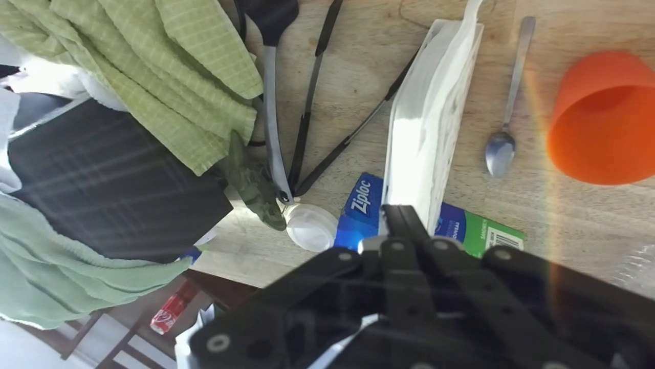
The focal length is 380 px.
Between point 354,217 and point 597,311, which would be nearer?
point 597,311

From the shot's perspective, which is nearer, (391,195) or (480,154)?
(391,195)

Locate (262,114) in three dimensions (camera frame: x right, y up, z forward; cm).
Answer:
(-8.3, 9.0, 46.0)

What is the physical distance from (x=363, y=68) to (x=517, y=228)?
0.817ft

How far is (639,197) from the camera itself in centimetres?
35.2

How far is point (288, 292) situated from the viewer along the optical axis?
102 mm

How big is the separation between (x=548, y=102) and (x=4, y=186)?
1.669 ft

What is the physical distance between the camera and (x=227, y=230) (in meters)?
0.674

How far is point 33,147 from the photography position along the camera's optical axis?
36.4 centimetres

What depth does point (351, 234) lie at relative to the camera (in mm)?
417

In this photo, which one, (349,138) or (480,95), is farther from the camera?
(349,138)

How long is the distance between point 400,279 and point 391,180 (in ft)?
0.445

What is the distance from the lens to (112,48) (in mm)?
391

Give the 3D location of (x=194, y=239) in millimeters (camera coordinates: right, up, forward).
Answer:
(-187, -72, 518)

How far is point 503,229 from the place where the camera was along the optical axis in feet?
1.388

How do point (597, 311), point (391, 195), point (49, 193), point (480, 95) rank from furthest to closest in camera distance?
point (49, 193) → point (480, 95) → point (391, 195) → point (597, 311)

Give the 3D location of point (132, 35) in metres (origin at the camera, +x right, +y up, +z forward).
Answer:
(-0.198, 0.152, 0.375)

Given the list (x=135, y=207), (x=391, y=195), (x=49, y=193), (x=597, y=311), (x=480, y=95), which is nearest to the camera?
(x=597, y=311)

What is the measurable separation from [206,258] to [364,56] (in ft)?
1.859

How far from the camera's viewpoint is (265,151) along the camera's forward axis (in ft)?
1.636

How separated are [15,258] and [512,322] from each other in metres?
0.522

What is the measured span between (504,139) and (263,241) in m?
0.432

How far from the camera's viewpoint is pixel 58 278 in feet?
1.443
